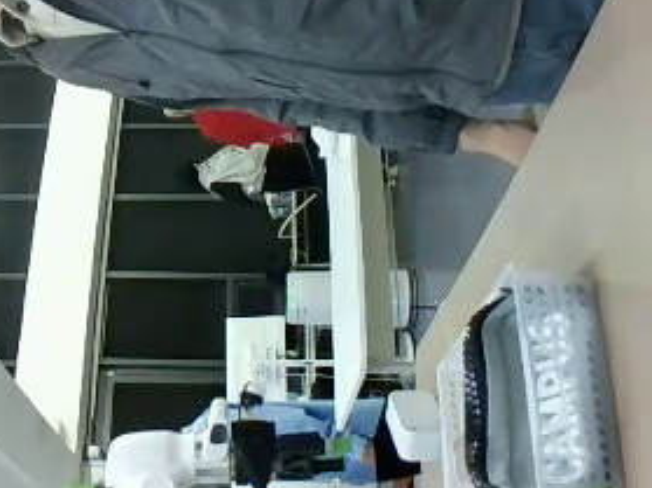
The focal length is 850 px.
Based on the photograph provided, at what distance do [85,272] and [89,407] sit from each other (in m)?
0.90

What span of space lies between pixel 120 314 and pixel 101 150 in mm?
1101

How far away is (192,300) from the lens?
18.463ft

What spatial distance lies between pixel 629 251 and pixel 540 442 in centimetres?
15.9

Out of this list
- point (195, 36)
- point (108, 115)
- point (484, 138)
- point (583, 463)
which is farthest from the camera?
point (108, 115)

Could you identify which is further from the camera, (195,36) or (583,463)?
(195,36)

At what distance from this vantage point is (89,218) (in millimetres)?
5289

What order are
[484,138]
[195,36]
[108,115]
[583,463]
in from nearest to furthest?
[583,463] < [195,36] < [484,138] < [108,115]

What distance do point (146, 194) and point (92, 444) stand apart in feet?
5.71

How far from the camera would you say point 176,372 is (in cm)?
552.7

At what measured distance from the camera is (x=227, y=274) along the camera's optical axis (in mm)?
5695

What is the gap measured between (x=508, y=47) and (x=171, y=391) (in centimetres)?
498.6

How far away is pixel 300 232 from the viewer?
5.82 m

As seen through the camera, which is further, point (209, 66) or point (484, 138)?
point (484, 138)

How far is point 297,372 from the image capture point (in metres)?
4.68

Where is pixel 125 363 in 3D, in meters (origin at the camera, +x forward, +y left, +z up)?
(5.481, 1.338, -0.797)

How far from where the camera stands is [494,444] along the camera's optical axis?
0.66 m

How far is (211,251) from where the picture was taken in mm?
5700

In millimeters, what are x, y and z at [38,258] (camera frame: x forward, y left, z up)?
(5185, 1838, -89)

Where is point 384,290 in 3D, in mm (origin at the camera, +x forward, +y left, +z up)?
(2260, -157, -125)

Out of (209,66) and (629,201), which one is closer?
(629,201)

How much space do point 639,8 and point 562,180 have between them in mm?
206

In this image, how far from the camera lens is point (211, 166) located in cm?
552.9
